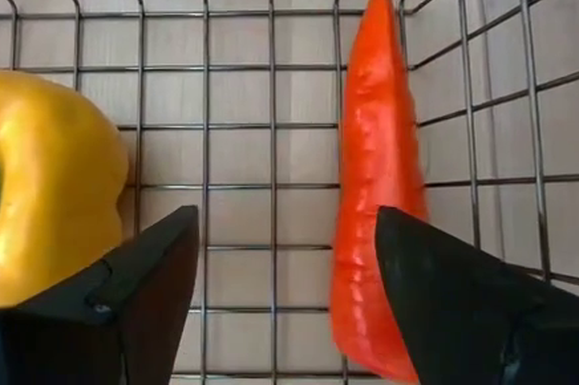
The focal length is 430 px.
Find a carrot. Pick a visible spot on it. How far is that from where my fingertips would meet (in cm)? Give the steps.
Where the fingertips would meet: at (292, 226), depth ~ 11.0 cm
Carrot: at (383, 177), depth ~ 15.2 cm
Forward = object depth - fingertip depth = 15.2 - 11.0 = 4.2 cm
Right of the fingertips ~ 3.6 cm
Down from the fingertips ~ -1.0 cm
Straight-line distance = sqrt(forward**2 + right**2 + down**2) = sqrt(4.2**2 + 3.6**2 + (-1.0)**2) = 5.6 cm
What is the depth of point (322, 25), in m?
0.191
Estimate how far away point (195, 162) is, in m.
0.184
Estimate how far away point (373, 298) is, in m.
0.138
